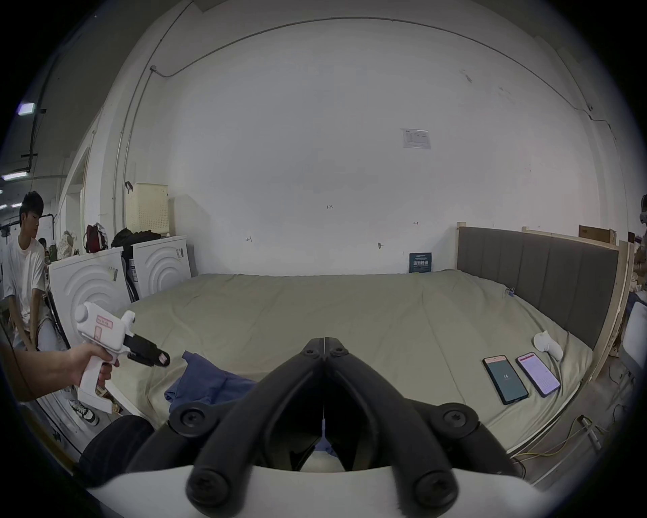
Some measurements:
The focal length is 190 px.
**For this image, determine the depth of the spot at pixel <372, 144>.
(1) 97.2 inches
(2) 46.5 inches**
(2)

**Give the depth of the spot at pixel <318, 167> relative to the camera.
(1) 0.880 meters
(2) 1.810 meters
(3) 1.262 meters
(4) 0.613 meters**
(3)

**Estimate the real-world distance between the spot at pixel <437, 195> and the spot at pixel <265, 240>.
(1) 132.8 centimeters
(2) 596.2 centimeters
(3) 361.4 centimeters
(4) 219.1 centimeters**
(1)

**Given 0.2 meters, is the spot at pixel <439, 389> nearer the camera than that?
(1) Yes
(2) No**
(2)

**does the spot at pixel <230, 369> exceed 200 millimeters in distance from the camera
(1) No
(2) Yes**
(2)

